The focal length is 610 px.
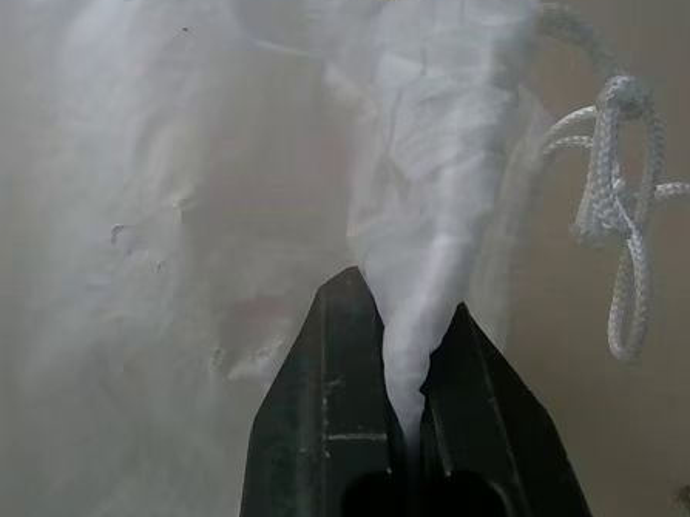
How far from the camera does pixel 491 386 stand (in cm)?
6.4

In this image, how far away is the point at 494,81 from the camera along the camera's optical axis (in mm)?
83

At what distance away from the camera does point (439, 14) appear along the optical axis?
0.10 meters

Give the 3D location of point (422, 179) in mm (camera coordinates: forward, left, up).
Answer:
(79, -10, 10)

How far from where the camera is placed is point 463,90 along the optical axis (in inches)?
3.30

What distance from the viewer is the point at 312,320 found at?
0.07 metres

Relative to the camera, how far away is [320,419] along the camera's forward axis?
0.06 metres

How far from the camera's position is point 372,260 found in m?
0.08

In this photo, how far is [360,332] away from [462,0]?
57 mm

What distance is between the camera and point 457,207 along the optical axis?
2.90 inches

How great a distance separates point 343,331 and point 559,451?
1.00 inches

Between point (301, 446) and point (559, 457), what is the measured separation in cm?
2.5

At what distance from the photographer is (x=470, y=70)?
0.09m

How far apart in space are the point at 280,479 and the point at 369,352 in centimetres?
1.6

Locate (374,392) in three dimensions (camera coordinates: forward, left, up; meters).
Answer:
(0.063, -0.003, -0.014)

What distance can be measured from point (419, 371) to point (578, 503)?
0.02 metres

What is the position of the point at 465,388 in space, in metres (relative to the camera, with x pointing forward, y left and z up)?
(0.064, -0.012, -0.013)
